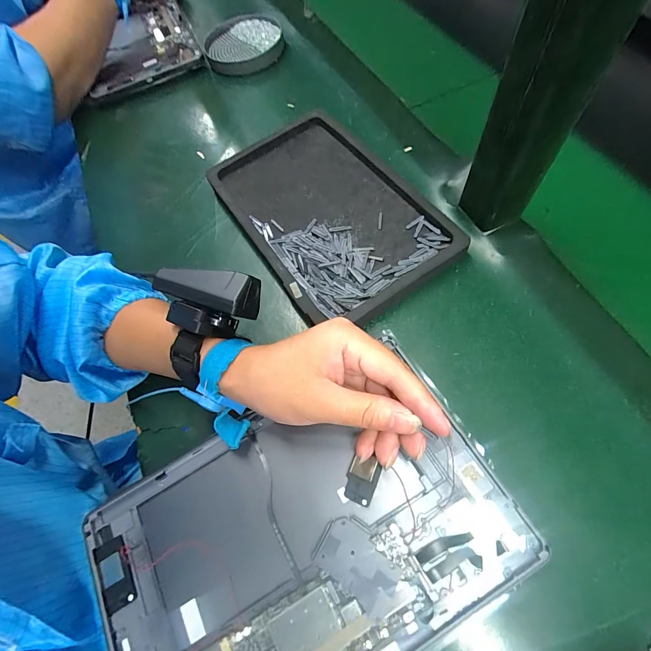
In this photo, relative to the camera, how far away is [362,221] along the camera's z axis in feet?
1.10

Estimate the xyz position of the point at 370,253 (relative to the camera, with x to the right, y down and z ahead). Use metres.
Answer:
(0.041, -0.066, 0.317)

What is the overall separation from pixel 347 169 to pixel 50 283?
0.943ft

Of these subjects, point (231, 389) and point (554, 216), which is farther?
point (554, 216)

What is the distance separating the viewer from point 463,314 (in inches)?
11.61

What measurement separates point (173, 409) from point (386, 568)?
19.8cm

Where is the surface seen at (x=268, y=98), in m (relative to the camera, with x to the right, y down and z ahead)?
(-0.076, -0.305, 0.463)

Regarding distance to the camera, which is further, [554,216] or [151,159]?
[151,159]

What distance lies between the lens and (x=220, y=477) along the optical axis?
247 millimetres

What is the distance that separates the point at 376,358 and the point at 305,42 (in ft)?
1.65

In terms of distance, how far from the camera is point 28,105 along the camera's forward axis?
0.40m

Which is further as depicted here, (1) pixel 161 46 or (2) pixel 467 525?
(1) pixel 161 46

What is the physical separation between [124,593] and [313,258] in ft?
0.92

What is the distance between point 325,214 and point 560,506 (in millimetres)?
302

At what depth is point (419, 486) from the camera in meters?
0.23

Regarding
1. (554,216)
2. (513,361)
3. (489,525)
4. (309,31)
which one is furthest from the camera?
(309,31)

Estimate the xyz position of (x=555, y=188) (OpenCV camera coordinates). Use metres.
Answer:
(0.233, -0.139, 0.350)

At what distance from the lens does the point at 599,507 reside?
0.752 ft

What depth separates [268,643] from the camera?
0.20 meters

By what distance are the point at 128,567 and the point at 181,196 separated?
351mm

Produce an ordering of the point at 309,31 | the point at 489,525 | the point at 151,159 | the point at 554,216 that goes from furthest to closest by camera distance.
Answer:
the point at 309,31 → the point at 151,159 → the point at 554,216 → the point at 489,525

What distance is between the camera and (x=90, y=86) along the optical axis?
488 millimetres

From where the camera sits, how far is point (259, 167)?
1.242 feet
